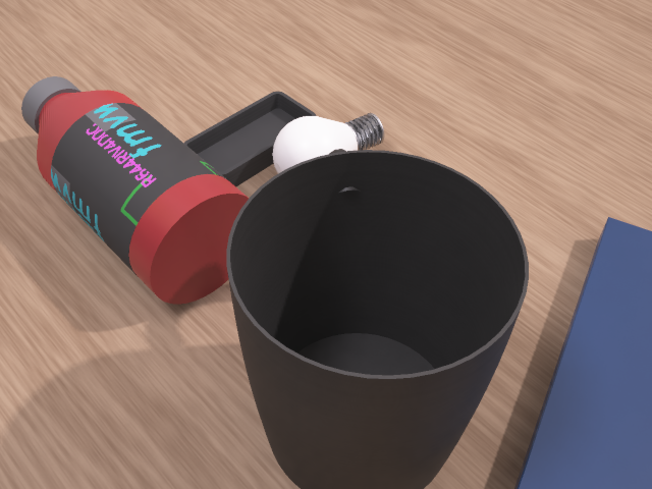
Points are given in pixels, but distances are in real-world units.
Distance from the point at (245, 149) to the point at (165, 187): 4.0 inches
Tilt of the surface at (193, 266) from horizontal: 90°
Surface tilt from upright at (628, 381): 90°
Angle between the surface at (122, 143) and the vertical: 84°
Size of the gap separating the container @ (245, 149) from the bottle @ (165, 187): 0.6 inches
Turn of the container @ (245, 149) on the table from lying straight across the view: 45°
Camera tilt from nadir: 42°
